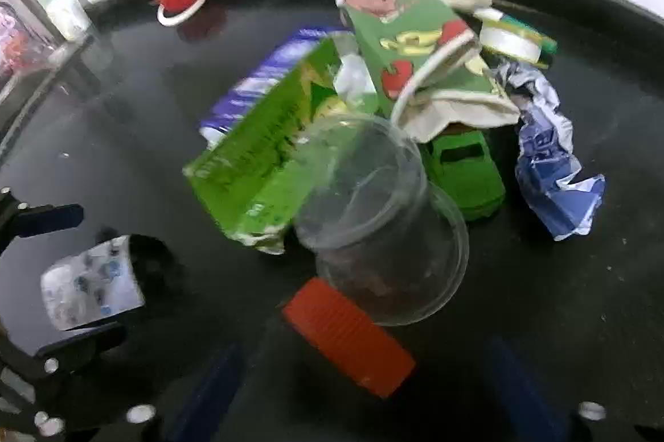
- Is the crumpled blue wrapper less or more of a hazard to an arm working on the left side of the view than to one on the right?
= less
- Which way, rightward or leftward in the camera's view, must the crumpled blue wrapper be slid to knock into the orange lid?
= leftward
